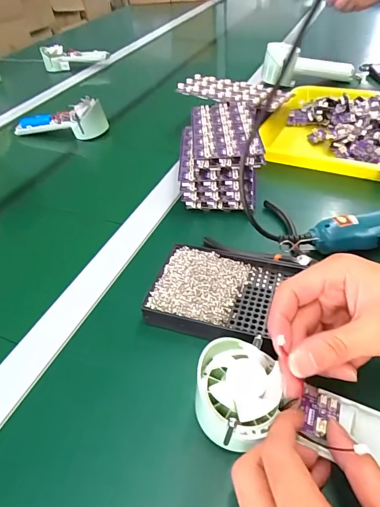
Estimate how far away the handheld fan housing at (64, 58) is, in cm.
94.4
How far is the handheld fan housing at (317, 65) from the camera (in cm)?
71.2
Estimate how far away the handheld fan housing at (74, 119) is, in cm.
64.1
